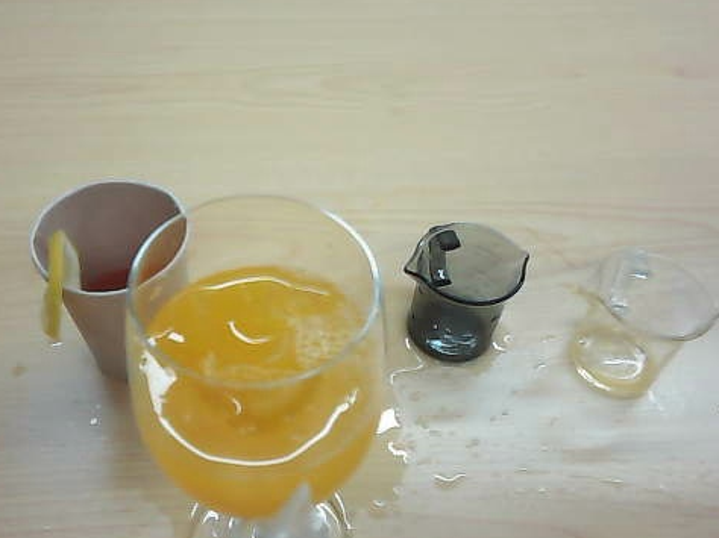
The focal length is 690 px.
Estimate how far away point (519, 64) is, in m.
0.592
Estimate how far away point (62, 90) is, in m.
0.549
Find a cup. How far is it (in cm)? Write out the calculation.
Location: (651, 305)
Edges: (593, 282), (670, 358)
Span in pixels = sqrt((670 - 593)^2 + (358 - 282)^2) = 108 px
Physical span ≈ 6.4 cm
Depth = focal length * physical span / span in pixels = 690 * 6.4 / 108 = 40.9 cm
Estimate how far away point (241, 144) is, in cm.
51.5
